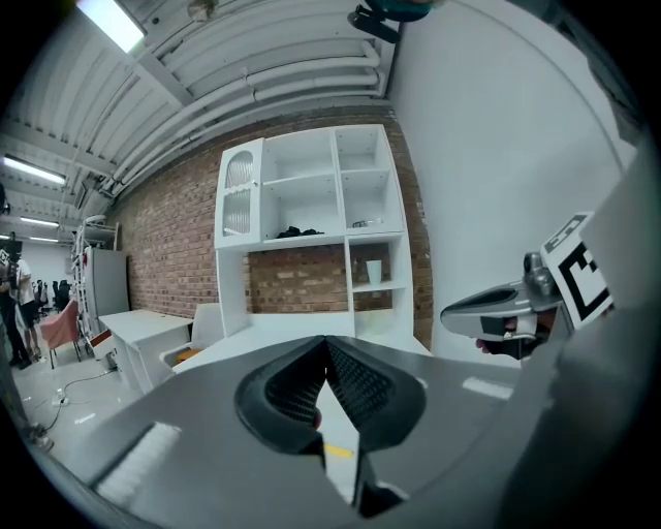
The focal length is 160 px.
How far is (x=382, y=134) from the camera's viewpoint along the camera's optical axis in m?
0.706

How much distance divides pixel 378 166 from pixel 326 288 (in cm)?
86.5

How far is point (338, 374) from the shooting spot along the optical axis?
3.60 inches

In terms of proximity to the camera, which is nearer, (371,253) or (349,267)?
(349,267)

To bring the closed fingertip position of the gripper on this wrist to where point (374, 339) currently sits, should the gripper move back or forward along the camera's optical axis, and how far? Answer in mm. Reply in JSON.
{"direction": "forward", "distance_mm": 566}

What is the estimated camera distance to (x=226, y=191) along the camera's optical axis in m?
0.754

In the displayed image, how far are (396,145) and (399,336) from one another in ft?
4.492

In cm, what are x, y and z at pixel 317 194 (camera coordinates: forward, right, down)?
(94.1, -6.4, -43.2)

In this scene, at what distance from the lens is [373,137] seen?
0.789 meters

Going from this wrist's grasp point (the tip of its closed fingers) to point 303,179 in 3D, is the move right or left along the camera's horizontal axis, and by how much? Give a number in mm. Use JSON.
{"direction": "left", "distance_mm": 135}

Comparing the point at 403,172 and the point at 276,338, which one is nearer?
the point at 276,338

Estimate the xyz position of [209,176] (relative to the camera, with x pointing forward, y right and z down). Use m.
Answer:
(1.131, -1.103, -0.807)

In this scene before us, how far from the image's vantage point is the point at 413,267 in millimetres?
990

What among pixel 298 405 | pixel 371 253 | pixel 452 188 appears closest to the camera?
pixel 298 405

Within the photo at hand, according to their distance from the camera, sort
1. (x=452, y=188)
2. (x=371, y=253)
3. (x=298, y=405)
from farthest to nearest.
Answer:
(x=371, y=253) → (x=452, y=188) → (x=298, y=405)

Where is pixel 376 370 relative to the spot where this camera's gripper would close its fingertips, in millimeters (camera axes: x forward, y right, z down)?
(-48, 14, -4)

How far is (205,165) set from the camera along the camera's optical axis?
1.142 meters

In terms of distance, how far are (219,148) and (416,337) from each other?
239.0cm

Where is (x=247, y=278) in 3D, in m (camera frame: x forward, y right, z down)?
(1.074, -0.594, 0.117)

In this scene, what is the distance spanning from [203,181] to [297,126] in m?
0.996

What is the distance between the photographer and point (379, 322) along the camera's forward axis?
843 millimetres

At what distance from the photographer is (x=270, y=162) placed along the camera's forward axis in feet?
2.778

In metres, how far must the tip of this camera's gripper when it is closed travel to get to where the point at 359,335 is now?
0.711

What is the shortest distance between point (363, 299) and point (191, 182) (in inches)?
74.99

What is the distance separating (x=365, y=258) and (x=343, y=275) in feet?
0.595

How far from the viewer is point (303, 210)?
38.19 inches
